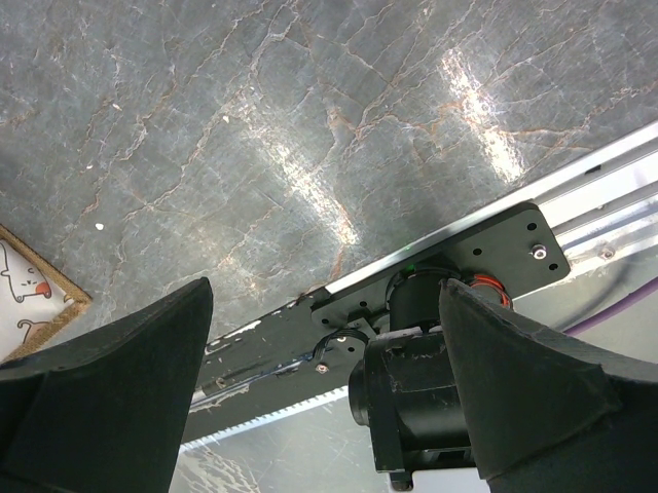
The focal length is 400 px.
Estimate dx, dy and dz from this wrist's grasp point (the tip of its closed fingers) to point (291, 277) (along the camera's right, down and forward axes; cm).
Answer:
(-3.0, 0.9, 19.4)

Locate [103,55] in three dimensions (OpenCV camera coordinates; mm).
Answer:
(-149, -127, 262)

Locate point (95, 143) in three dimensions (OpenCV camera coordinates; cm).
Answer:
(-17.4, -7.8, 29.7)

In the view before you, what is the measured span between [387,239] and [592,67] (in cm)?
16.7

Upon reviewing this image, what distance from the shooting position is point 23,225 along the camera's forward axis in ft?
1.148

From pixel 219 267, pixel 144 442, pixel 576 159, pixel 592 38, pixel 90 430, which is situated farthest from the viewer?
pixel 219 267

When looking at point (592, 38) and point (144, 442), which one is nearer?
point (144, 442)

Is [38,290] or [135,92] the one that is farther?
[38,290]

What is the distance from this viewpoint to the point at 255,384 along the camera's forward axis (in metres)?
0.423

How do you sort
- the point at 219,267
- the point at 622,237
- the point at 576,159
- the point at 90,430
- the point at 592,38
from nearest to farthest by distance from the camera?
the point at 90,430, the point at 592,38, the point at 576,159, the point at 622,237, the point at 219,267

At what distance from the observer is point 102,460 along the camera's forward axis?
79 mm

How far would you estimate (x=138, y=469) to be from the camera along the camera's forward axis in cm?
9.4

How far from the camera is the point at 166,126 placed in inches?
11.14

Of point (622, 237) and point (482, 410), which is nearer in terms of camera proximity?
point (482, 410)

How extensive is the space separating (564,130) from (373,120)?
120mm

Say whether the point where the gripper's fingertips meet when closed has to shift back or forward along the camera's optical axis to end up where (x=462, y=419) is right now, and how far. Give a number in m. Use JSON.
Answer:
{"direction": "forward", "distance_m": 0.042}

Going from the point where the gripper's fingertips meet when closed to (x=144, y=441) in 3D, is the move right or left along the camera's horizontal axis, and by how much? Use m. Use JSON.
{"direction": "left", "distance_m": 0.043}

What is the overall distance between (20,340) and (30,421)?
346 mm

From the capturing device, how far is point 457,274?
0.988 ft

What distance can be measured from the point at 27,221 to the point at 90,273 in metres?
0.068

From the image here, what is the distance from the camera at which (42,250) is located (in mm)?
363

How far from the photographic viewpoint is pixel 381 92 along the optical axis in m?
0.252

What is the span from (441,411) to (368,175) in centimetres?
16.1

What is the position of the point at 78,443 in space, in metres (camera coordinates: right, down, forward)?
(-0.045, 0.035, 0.072)

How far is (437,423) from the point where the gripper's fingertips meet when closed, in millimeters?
98

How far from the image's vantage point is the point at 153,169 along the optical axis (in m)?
0.303

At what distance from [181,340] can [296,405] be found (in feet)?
1.144
